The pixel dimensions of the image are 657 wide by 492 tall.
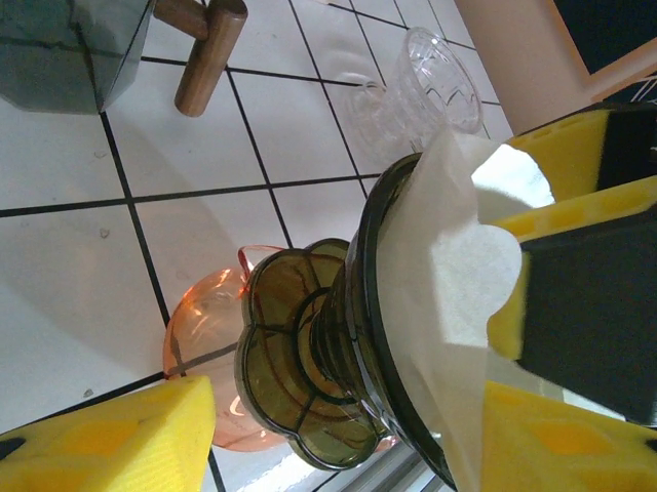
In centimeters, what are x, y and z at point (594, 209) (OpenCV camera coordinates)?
(6.5, -0.9, 9.8)

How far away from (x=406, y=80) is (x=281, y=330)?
260 millimetres

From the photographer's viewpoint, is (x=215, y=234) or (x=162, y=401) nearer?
(x=162, y=401)

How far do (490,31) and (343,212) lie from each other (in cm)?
55.7

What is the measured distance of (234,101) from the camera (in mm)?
306

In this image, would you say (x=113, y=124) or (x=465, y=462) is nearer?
(x=465, y=462)

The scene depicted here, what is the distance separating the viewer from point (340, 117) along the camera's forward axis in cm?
37.9

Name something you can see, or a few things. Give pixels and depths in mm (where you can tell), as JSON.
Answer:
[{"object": "dripper", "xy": [308, 379], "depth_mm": 158}, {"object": "filter", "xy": [441, 277], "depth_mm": 86}, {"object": "clear glass", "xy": [426, 87]}, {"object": "orange glass", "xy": [200, 359]}]

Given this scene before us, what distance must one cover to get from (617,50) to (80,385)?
2.460 feet

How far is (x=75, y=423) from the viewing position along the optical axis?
0.069 meters

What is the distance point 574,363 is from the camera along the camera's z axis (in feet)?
0.330

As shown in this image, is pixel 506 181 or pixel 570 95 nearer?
pixel 506 181

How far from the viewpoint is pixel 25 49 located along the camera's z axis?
18.4 centimetres

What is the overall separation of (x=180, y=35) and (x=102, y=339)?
222 millimetres

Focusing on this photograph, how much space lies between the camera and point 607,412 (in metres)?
0.103

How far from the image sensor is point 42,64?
193 millimetres

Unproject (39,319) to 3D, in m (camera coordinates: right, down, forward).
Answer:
(-0.136, 0.034, 0.190)

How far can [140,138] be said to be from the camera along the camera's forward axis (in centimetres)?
25.0
